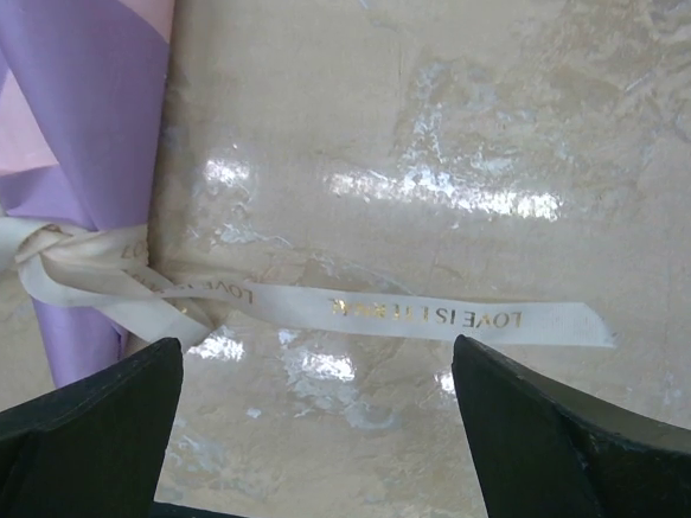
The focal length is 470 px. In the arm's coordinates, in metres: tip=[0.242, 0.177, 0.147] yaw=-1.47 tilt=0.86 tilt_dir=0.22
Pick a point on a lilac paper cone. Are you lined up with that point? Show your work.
Lilac paper cone: at (68, 74)
Going straight down, the gripper lands at: (350, 315)
Gap right in the image ≈ -0.123 m
Gap up in the image ≈ 0.117 m
Image right, in the arm's axes = (cos(yaw), sin(yaw)) = (cos(-1.47), sin(-1.47)) = (0.101, -0.995)
Image up, in the arm's axes = (-sin(yaw), cos(yaw)) = (0.995, 0.101)
Move = gap right × image right + gap up × image up = -0.123 × (0.101, -0.995) + 0.117 × (0.995, 0.101) = (0.104, 0.134) m
Goal = tip + move = (0.242, 0.177) + (0.104, 0.134) = (0.346, 0.311) m
Length of the move = √(0.104² + 0.134²) = 0.170 m
Lined up (within 0.02 m)? 0.170 ≥ 0.02, so no
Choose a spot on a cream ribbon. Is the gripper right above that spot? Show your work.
Cream ribbon: at (68, 266)
Going straight down, the gripper lands at: (350, 315)
Gap right in the image ≈ -0.142 m
Gap up in the image ≈ 0.029 m
Image right, in the arm's axes = (cos(yaw), sin(yaw)) = (cos(-1.47), sin(-1.47)) = (0.101, -0.995)
Image up, in the arm's axes = (-sin(yaw), cos(yaw)) = (0.995, 0.101)
Move = gap right × image right + gap up × image up = -0.142 × (0.101, -0.995) + 0.029 × (0.995, 0.101) = (0.015, 0.144) m
Goal = tip + move = (0.242, 0.177) + (0.015, 0.144) = (0.257, 0.321) m
Length of the move = √(0.015² + 0.144²) = 0.145 m
Lined up (within 0.02 m)? 0.145 ≥ 0.02, so no
